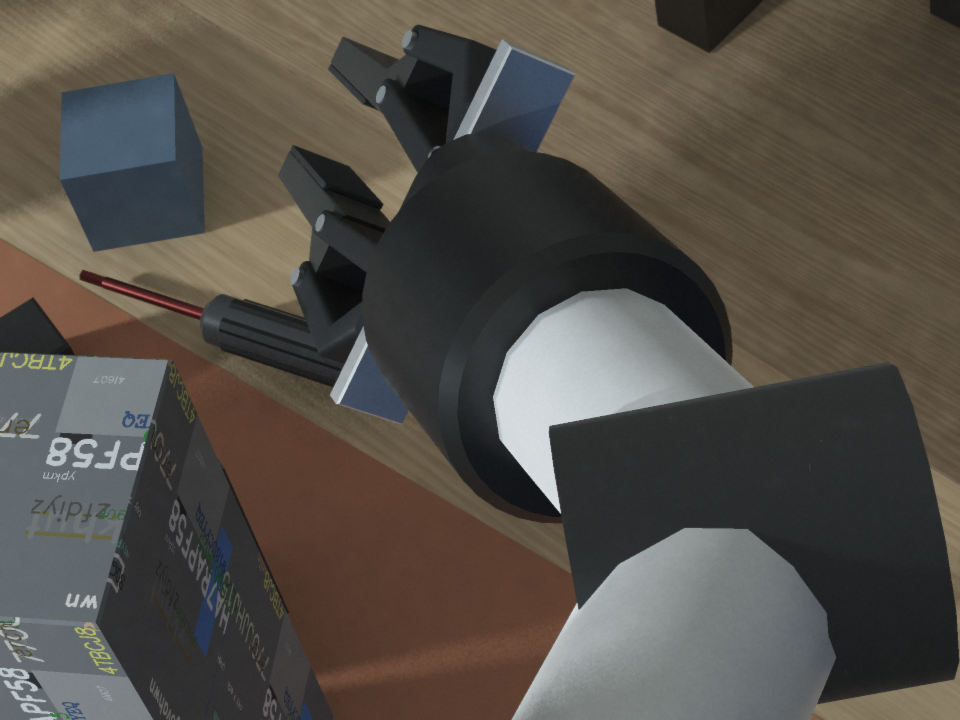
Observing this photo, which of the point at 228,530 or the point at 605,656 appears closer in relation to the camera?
the point at 605,656

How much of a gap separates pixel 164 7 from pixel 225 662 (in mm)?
390

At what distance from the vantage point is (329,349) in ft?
1.85

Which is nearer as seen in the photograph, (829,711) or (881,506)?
(881,506)

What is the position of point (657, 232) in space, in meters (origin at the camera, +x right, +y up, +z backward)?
(0.036, 0.026, -0.481)

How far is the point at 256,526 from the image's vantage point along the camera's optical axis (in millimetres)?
782

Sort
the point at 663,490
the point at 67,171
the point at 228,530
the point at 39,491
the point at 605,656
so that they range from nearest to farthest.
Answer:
the point at 605,656 < the point at 663,490 < the point at 39,491 < the point at 228,530 < the point at 67,171

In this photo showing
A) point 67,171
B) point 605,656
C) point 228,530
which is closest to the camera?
point 605,656

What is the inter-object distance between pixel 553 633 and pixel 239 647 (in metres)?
0.15

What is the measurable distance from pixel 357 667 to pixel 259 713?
4.18 inches

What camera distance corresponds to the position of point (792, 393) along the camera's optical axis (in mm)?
406

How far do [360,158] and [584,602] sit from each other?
19.52 inches

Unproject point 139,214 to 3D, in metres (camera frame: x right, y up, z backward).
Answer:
(-0.123, 0.052, -0.847)

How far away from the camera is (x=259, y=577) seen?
2.088 ft

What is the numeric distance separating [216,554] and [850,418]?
0.24m

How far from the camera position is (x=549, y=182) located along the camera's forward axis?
49.0cm

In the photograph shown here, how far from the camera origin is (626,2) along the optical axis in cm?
206.1

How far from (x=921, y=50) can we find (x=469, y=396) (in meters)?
1.58

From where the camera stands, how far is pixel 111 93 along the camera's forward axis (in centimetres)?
84.9

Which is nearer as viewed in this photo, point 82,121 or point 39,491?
point 39,491

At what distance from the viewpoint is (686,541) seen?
388mm

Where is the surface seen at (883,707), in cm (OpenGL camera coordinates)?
(12.2, -10.5, -71.1)

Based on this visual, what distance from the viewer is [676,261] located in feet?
1.55
